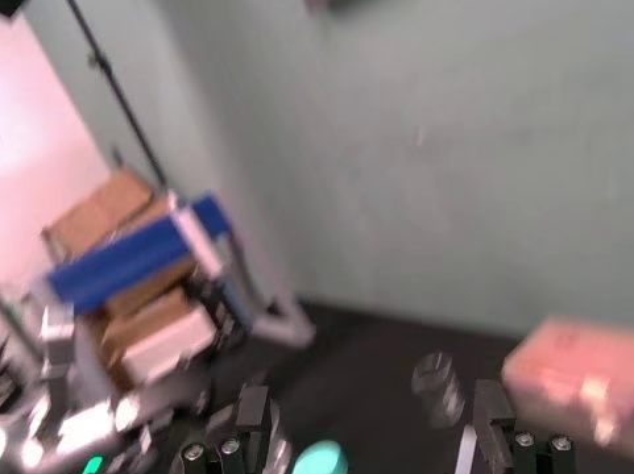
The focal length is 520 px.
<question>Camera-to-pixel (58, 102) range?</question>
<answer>2.55 m.</answer>
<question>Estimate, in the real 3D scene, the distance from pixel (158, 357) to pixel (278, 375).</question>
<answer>1.23 m.</answer>
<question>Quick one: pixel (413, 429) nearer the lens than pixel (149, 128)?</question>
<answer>Yes.</answer>
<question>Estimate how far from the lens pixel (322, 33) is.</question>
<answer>1.00 m.</answer>
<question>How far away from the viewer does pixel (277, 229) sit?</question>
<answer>1.57 m.</answer>
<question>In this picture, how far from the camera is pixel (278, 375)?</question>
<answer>0.75 m.</answer>
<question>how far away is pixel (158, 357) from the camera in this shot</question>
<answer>1.85 m.</answer>
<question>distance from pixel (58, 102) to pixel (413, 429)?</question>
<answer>2.58 m.</answer>
